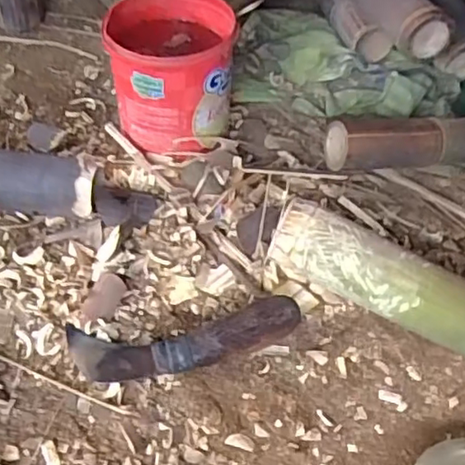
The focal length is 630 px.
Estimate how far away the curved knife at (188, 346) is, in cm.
58.3
